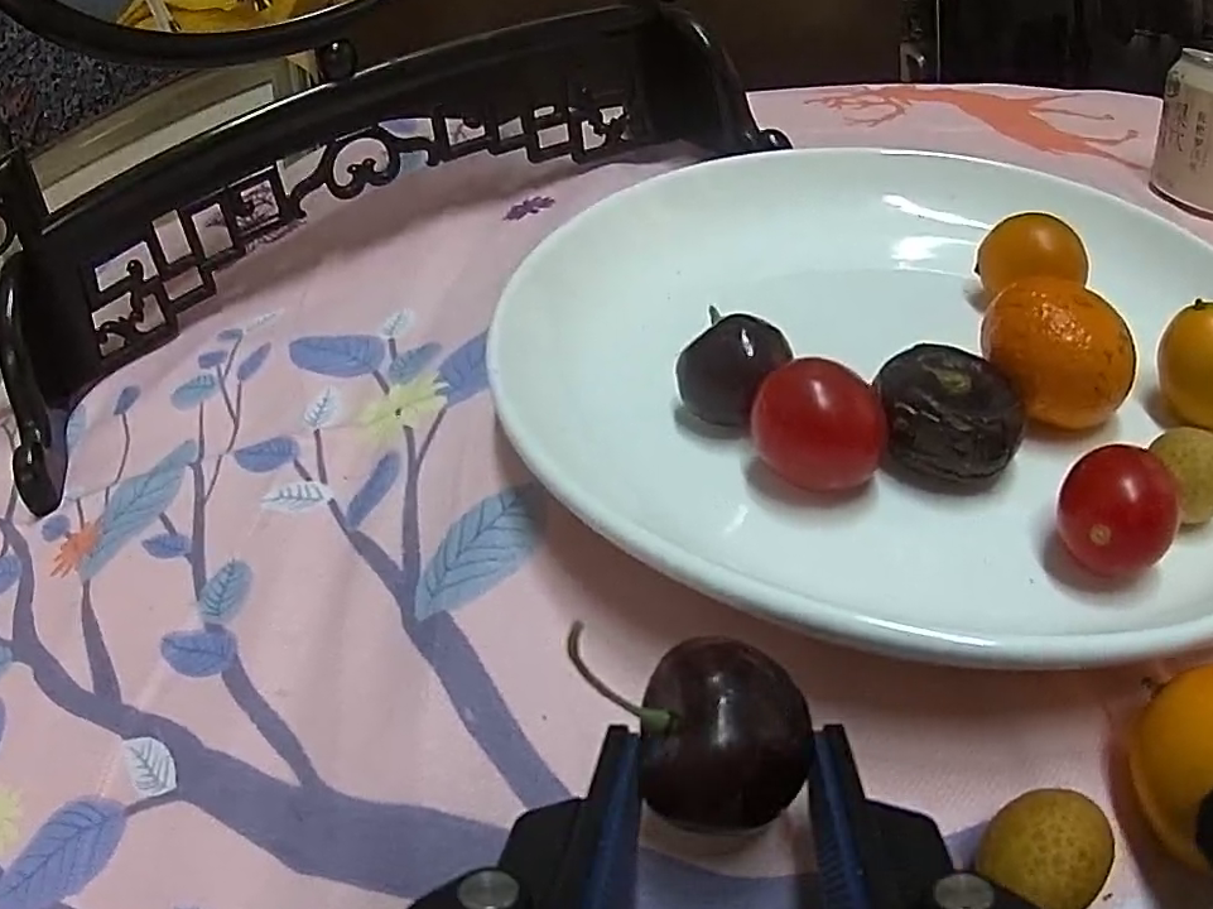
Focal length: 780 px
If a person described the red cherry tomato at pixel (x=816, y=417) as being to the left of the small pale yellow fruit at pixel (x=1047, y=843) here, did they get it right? Yes.
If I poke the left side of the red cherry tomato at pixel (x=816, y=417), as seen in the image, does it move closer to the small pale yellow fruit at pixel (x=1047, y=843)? Yes.
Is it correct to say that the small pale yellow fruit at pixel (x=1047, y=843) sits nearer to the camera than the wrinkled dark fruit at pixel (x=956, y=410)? Yes.
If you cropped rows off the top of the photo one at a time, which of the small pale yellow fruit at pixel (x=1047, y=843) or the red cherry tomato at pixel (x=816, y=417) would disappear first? The red cherry tomato.
